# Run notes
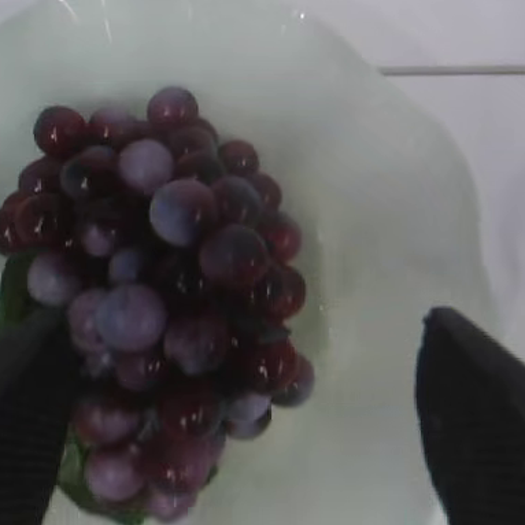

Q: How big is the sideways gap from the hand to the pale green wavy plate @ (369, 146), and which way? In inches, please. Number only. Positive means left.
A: -1.8
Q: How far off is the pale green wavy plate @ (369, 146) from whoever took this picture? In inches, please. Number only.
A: 9.5
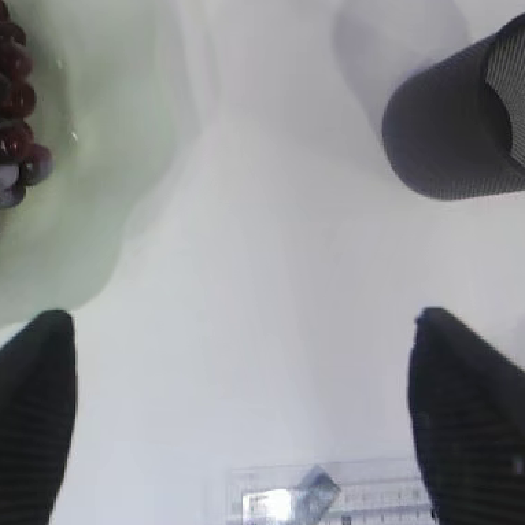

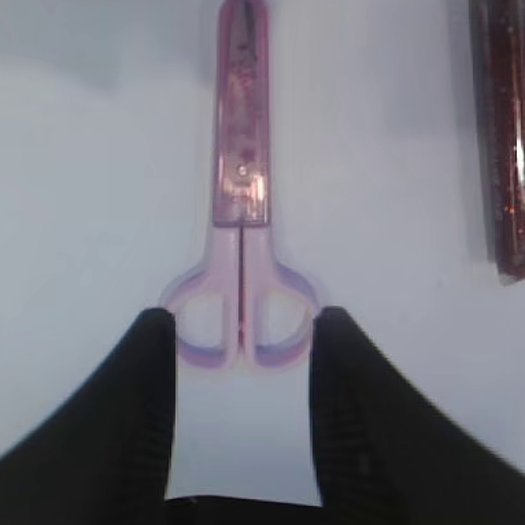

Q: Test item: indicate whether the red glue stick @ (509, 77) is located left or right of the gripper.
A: right
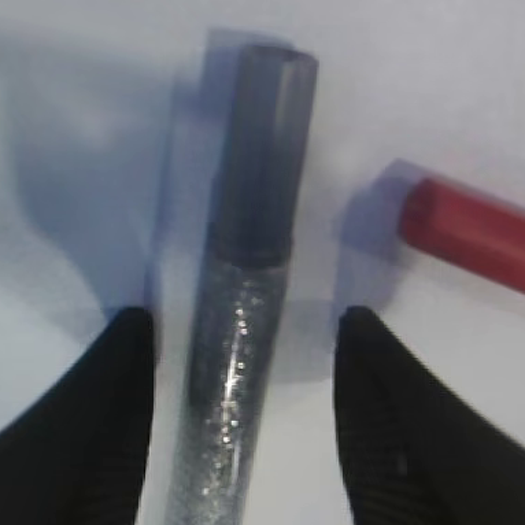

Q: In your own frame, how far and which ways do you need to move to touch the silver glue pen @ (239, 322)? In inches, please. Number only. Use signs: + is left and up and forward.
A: +0.0, +0.5, -0.3
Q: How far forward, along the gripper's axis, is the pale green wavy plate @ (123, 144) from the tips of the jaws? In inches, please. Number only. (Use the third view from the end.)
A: 8.2
